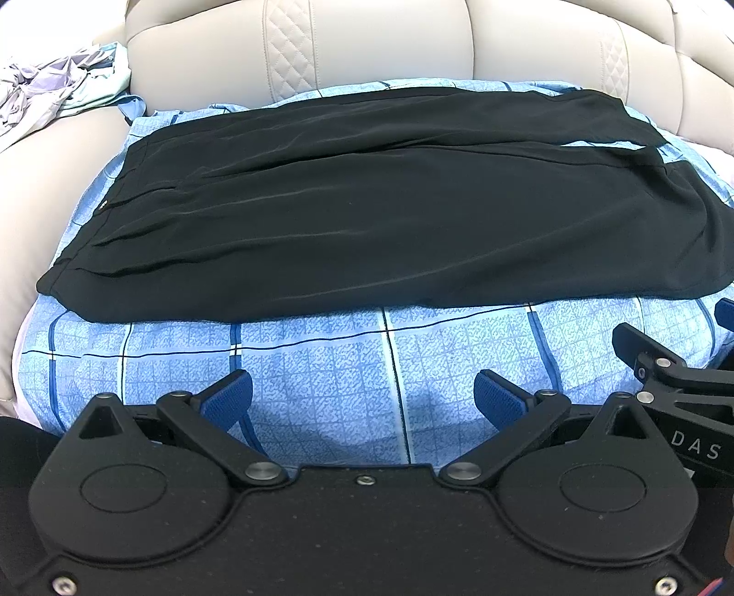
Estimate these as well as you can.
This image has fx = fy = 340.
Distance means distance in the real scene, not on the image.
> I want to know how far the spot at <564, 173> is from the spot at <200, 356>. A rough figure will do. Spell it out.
Thirty-eight centimetres.
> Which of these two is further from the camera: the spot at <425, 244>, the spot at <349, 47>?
The spot at <349, 47>.
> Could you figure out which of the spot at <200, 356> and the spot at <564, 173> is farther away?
The spot at <564, 173>.
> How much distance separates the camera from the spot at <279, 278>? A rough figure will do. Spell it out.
Twenty-four centimetres.
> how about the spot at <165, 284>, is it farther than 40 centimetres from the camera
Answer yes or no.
No.
